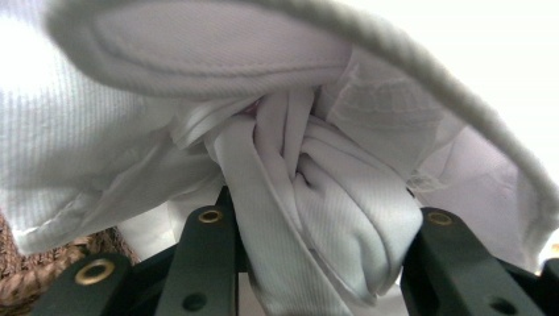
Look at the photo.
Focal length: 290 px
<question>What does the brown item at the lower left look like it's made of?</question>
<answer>Woven or knitted fibre</answer>
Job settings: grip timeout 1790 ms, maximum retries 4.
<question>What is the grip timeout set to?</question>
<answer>1790 ms</answer>
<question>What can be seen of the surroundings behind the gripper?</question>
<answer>The background is mostly bright white, with a brown, coarsely textured item at the lower left.</answer>
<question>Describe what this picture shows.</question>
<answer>A close-up of white, ribbed fabric bunched up between two dark gripper fingers, with a stitched edge looping over the top.</answer>
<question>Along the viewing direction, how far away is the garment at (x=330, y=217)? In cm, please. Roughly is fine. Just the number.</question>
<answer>7</answer>
